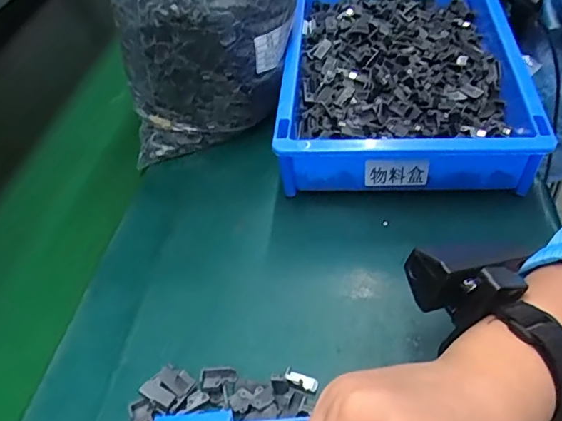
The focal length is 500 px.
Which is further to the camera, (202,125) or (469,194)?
(202,125)

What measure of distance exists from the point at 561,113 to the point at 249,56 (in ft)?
1.84

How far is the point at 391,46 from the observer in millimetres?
487

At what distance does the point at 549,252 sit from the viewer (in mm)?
298

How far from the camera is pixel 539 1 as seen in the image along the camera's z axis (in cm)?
56.5

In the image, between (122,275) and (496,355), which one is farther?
(122,275)

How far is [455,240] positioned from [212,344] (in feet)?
0.68

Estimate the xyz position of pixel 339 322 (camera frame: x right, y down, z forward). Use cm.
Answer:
(4.2, 7.9, 35.1)

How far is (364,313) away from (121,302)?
0.583ft

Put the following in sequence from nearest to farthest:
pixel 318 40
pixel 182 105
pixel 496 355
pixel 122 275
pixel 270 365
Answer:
pixel 496 355 < pixel 270 365 < pixel 122 275 < pixel 182 105 < pixel 318 40

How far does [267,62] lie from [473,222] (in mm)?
218

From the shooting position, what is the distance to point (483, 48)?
489 millimetres

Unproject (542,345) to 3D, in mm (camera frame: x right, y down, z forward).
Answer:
(124, 64, 228)

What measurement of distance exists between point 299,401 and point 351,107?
248mm

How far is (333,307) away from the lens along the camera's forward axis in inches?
14.21

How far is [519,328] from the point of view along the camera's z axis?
0.24 metres

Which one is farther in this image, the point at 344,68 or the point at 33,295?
the point at 344,68

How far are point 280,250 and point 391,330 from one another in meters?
0.11

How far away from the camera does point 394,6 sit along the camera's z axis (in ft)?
1.73

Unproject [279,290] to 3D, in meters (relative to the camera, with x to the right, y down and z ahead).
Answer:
(0.000, 0.060, 0.374)

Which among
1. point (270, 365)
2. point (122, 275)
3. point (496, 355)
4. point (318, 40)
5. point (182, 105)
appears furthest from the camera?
point (318, 40)

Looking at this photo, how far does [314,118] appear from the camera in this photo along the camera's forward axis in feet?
1.43

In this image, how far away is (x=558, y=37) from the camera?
62.4 cm
